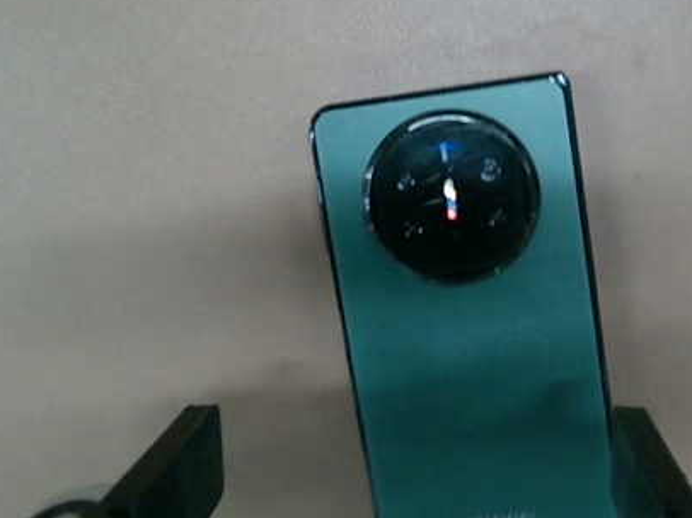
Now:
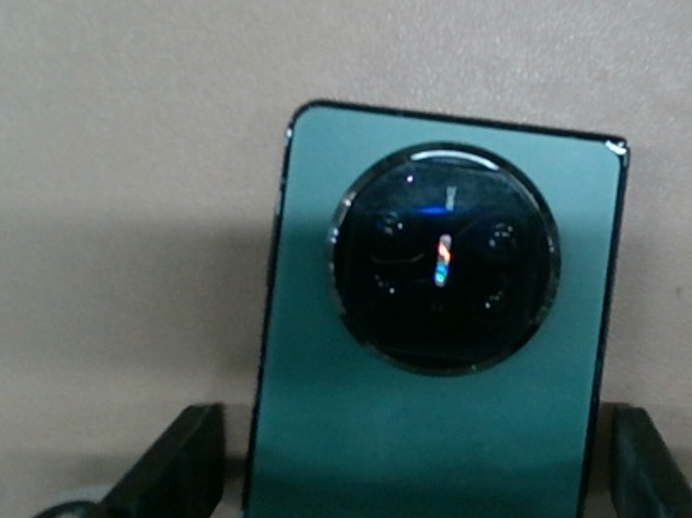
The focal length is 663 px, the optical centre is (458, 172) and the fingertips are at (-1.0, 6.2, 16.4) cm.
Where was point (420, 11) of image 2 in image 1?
[382, 15]
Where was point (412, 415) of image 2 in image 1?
[460, 316]
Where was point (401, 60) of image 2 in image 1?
[379, 57]
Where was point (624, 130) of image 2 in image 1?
[563, 63]
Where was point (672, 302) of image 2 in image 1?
[634, 185]
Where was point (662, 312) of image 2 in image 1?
[628, 194]
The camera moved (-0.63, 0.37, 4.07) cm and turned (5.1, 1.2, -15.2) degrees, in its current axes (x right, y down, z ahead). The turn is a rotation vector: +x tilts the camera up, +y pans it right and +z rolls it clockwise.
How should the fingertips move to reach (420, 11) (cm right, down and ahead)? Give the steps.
Same point in image 1: (382, 15)
Lens distortion: small
Corrected for the turn = (382, 15) rotated by (-5.1, -1.2, 15.2) degrees = (405, 59)
Disparity in y = 59 - 11 = 48 px
Pixels from centre = 59 - 172 = -113 px
Depth = (focal length * move down - pixels from centre * move ahead) / disparity = (663 * 0.37 - (-113) * 4.07) / 48 = (245.31 - (-459.91)) / 48 = 705.22 / 48 = 14.7 cm
Right of the camera = (x - centre x) * depth / focal length = (420 - 458) * 14.7 / 663 = -0.8 cm
Down from the camera = (y - centre y) * depth / focal length = (11 - 172) * 14.7 / 663 = -3.6 cm
From the fingertips = (right, down, depth) - fingertips = (-0.8, -3.6, 14.7) - (-1.0, 6.2, 16.4) = (0.2, -9.8, -1.7) cm
Would the fingertips close on that exact spot? no
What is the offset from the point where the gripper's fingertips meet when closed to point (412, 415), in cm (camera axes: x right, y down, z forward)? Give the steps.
Same point in image 1: (460, 316)
Lens distortion: small
Corrected for the turn = (460, 316) rotated by (-5.1, -1.2, 15.2) degrees = (399, 372)
Disparity in y = 372 - 415 = -43 px
Pixels from centre = 372 - 172 = 200 px
Depth = (focal length * move down - pixels from centre * move ahead) / disparity = (663 * 0.37 - 200 * 4.07) / (-43) = (245.31 - 814) / (-43) = -568.69 / (-43) = 13.2 cm
Right of the camera = (x - centre x) * depth / focal length = (412 - 458) * 13.2 / 663 = -0.9 cm
Down from the camera = (y - centre y) * depth / focal length = (415 - 172) * 13.2 / 663 = 4.8 cm
From the fingertips = (right, down, depth) - fingertips = (-0.9, 4.8, 13.2) - (-1.0, 6.2, 16.4) = (0.1, -1.4, -3.2) cm
Would the fingertips close on that exact spot? maybe
